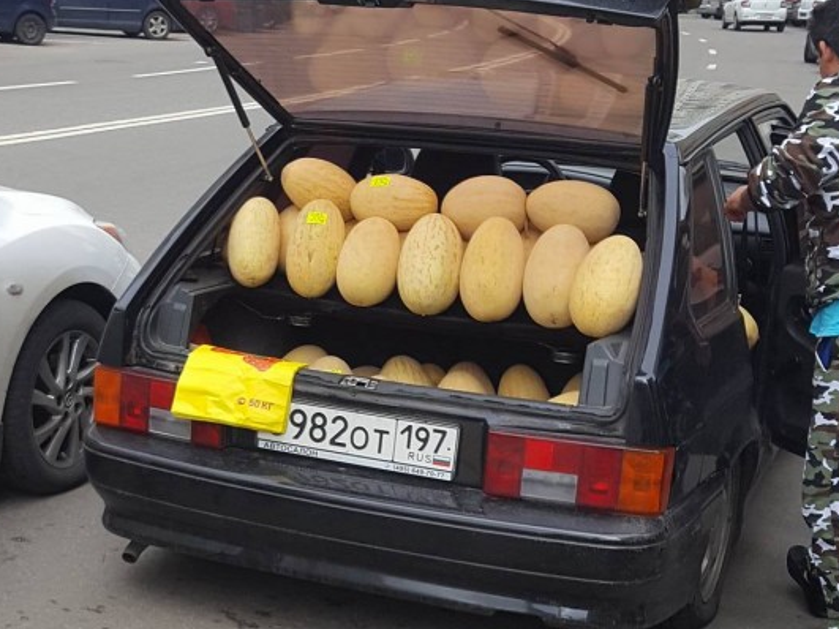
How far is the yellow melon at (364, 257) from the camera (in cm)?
503.9
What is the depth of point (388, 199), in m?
5.13
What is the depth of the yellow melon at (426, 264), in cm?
495.7
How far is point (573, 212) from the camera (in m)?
5.02
